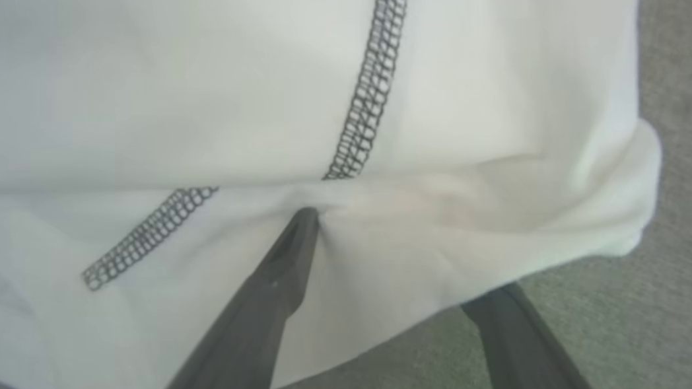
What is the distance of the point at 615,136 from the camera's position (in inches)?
3.22

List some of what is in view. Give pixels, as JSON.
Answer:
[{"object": "garment", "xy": [144, 84]}]

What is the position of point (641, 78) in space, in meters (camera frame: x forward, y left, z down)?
(0.095, -0.095, -0.037)

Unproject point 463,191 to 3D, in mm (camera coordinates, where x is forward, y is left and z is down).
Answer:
(93, -34, -1)

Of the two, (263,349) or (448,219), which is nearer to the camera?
(263,349)

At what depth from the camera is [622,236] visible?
0.265 ft

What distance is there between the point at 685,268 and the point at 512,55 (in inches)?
3.21

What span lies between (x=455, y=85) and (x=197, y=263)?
0.094m

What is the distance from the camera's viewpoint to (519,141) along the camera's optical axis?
0.293 ft

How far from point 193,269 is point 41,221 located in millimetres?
53

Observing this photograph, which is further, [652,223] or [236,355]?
[652,223]

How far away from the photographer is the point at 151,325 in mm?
103

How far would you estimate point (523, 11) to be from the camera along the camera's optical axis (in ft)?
0.292

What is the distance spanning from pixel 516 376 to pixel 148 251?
0.105 m

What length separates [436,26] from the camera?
0.302 feet

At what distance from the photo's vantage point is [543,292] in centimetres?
9.0

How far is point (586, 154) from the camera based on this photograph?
0.269 ft
